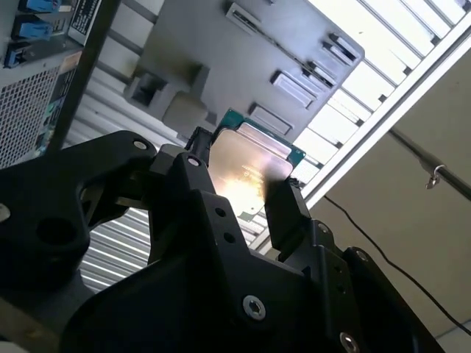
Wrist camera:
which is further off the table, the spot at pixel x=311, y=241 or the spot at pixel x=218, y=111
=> The spot at pixel x=311, y=241
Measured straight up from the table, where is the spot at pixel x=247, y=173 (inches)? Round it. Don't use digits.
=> Nine inches
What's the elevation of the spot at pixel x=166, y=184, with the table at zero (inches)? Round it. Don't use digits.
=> Eleven inches
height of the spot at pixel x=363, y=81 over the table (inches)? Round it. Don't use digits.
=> Zero inches
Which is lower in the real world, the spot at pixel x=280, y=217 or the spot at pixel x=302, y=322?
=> The spot at pixel x=280, y=217
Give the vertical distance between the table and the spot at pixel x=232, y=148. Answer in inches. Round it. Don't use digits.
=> Nine inches
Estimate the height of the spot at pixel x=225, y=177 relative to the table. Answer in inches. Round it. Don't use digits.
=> Ten inches
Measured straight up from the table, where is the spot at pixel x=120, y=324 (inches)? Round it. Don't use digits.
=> Thirteen inches
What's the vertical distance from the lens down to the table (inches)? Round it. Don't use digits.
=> Fourteen inches
